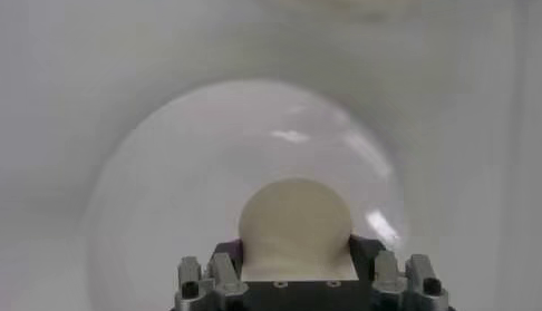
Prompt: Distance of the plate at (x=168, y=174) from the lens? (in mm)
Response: Around 343 mm

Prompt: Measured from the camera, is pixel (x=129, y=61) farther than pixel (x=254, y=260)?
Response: Yep

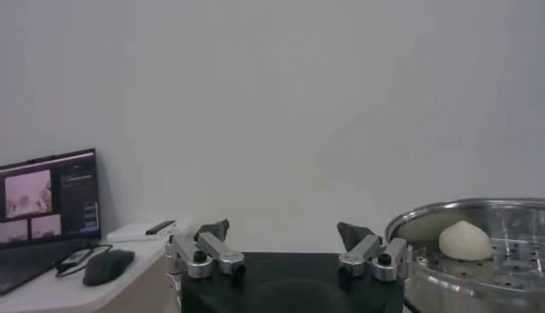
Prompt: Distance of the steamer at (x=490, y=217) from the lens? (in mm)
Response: Around 467 mm

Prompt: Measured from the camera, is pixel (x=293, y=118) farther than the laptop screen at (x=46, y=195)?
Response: Nope

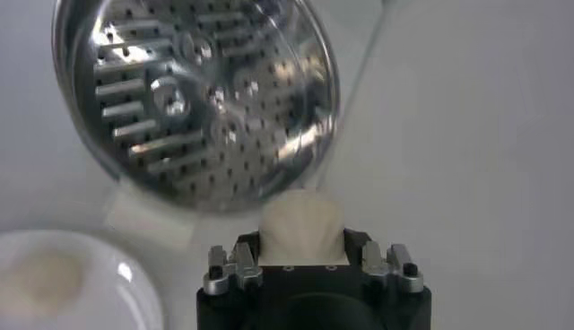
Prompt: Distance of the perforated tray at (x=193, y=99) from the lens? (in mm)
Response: Around 358 mm

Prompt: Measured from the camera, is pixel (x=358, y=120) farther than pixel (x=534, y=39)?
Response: Yep

